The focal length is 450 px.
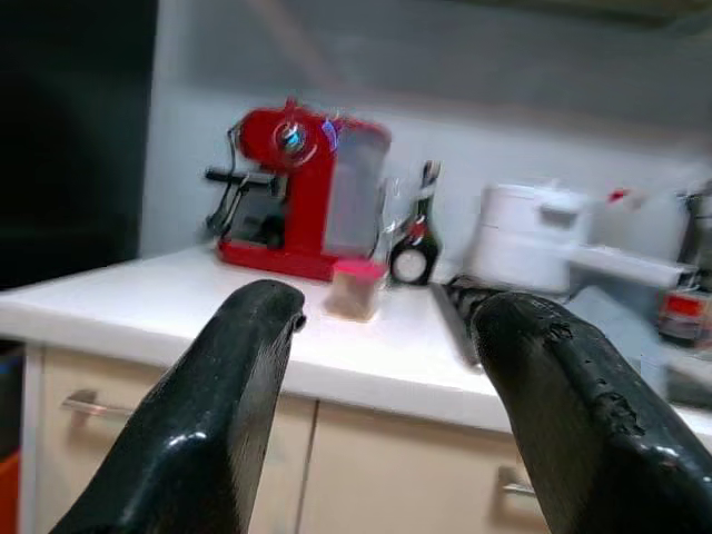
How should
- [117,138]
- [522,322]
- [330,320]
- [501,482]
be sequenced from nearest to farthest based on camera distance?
[522,322], [501,482], [330,320], [117,138]

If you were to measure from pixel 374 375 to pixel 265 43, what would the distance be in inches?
30.28

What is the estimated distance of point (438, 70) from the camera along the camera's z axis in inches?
35.10

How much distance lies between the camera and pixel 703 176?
890 mm

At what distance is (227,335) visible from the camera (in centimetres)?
7.1

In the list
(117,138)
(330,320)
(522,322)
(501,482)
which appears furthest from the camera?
(117,138)

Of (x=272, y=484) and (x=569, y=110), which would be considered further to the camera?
(x=569, y=110)

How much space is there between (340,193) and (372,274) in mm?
222

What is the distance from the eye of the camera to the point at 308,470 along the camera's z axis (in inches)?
17.40

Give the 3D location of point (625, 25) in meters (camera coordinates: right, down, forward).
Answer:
(0.524, -0.460, 0.863)

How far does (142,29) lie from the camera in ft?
2.772

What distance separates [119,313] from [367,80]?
677 millimetres

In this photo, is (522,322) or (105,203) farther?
(105,203)

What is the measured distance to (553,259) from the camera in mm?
700

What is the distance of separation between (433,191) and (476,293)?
0.222 metres

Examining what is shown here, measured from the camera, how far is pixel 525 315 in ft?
0.277

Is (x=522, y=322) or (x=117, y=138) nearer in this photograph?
(x=522, y=322)

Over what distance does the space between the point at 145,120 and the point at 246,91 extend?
0.210m

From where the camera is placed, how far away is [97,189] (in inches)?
32.11

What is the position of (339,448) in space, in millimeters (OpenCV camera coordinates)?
(-15, 181, 435)

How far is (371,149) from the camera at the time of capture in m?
0.749

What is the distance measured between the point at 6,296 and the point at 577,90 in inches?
38.26

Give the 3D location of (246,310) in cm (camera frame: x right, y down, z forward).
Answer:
(-1.9, 0.9, 7.9)
